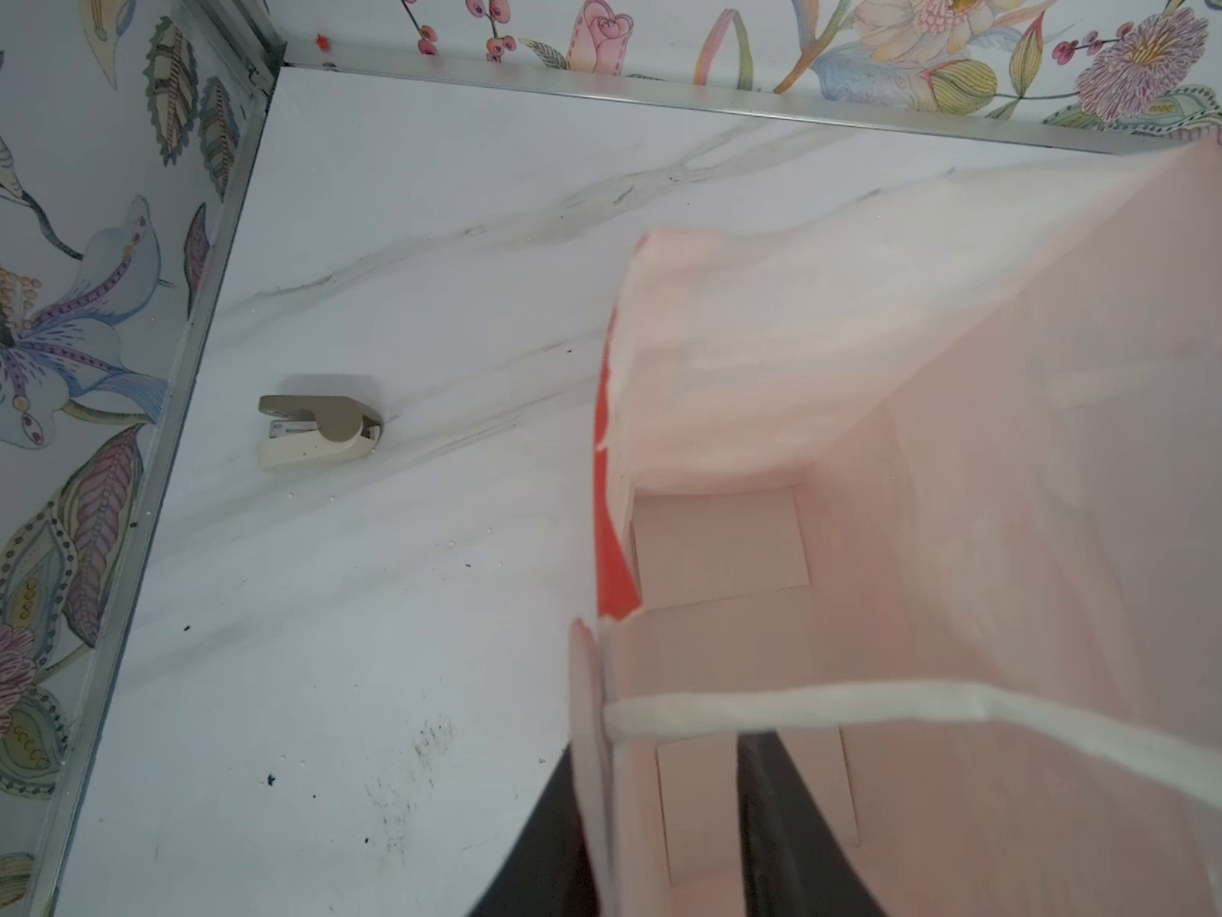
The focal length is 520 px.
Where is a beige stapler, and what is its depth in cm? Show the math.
Position in the image: (324, 431)
Opposite edges: (320, 396), (320, 464)
Span in pixels = 464 - 396 = 68 px
Physical span ~ 3.8 cm
Depth = focal length * physical span / span in pixels = 520 * 3.8 / 68 = 29.1 cm
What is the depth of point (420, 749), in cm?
29.5
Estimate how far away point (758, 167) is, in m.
0.405
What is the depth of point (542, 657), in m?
0.312
